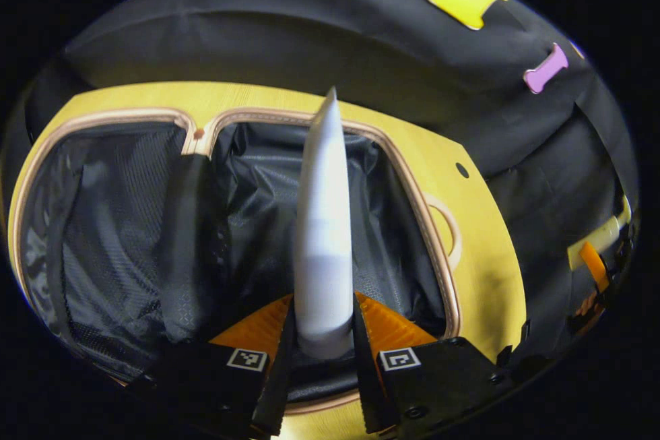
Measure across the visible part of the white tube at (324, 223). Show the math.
Real span ≈ 3.0 cm
Opposite edges: (295, 223), (350, 223)
Span in pixels = 350 - 295 = 55 px
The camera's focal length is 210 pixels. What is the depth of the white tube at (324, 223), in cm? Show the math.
Depth = focal length * real span / span in pixels = 210 * 3.0 / 55 = 11.5 cm
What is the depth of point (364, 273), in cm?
20.7
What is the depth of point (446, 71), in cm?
30.5
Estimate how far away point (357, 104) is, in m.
0.408
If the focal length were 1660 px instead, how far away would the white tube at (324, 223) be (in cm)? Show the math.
Depth = focal length * real span / span in pixels = 1660 * 3.0 / 55 = 90.5 cm
